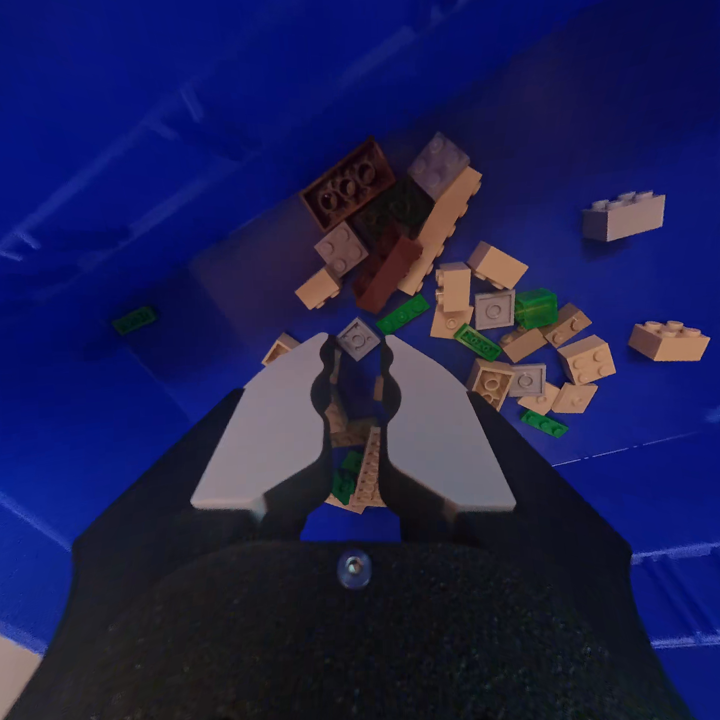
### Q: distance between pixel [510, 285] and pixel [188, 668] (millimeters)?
I get 128 mm.

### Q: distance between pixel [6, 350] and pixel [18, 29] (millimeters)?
I get 140 mm.

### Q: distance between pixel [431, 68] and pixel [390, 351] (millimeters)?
I get 80 mm.

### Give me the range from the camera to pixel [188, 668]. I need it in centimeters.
About 3.9 cm from the camera.

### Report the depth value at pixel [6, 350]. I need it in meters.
Maybe 0.119 m.

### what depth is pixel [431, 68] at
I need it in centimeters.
Depth: 7.7 cm.

